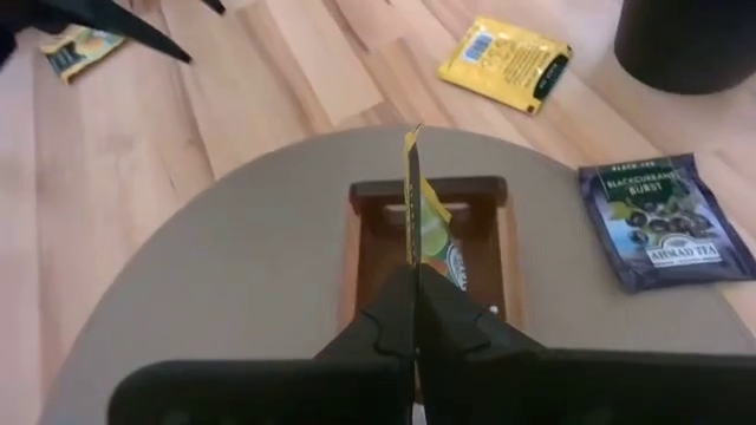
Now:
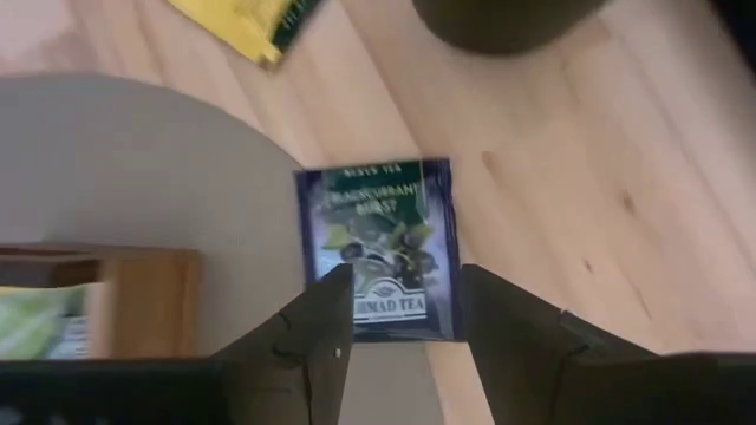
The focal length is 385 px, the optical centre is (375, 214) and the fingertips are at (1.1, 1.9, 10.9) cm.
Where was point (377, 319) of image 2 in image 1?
[681, 262]
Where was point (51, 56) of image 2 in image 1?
[367, 118]
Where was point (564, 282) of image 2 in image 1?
out of view
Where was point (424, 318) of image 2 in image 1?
[720, 260]
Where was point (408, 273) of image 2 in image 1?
[692, 228]
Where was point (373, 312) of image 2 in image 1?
[676, 257]
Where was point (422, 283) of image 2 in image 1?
[707, 236]
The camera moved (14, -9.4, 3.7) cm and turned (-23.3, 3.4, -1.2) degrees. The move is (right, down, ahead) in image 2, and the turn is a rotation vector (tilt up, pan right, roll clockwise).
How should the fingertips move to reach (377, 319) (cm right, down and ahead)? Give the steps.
Same point in image 1: (681, 262)
Lens distortion: small
With the camera's turn undone = (681, 262) rotated by (23.3, -3.4, 1.2) degrees = (654, 110)
Shift in x = 654 − 377 = 277 px
Pixels from centre = 654 − 375 = 279 px
Depth = (focal length × move right − pixels from centre × move ahead) / shift = (385 × 14 − 279 × 3.7) / 277 = (5390 − 1032.3) / 277 = 4357.7 / 277 = 15.7 cm
Right of the camera = (x − centre x) × depth / focal length = (377 − 375) × 15.7 / 385 = 0.1 cm
Down from the camera = (y − centre y) × depth / focal length = (319 − 214) × 15.7 / 385 = 4.3 cm
From the fingertips = (right, down, depth) − fingertips = (0.1, 4.3, 15.7) − (1.1, 1.9, 10.9) = (-1.0, 2.4, 4.8) cm
Is that point where the fingertips would close? no
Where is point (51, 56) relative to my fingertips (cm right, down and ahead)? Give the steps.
Same point in image 1: (367, 118)
Lens distortion: small
With the camera's turn undone = (367, 118) rotated by (23.3, -3.4, 1.2) degrees = (344, -81)
Shift in x = 344 − 51 = 293 px
Pixels from centre = 344 − 375 = -31 px
Depth = (focal length × move right − pixels from centre × move ahead) / shift = (385 × 14 − (-31) × 3.7) / 293 = (5390 − (-114.7)) / 293 = 5504.7 / 293 = 18.8 cm
Right of the camera ≈ -16.0 cm
Down from the camera ≈ -7.9 cm
From the fingertips = (right, down, depth) − fingertips = (-16.0, -7.9, 18.8) − (1.1, 1.9, 10.9) = (-17.1, -9.8, 7.9) cm
Is that point where the fingertips would close? no
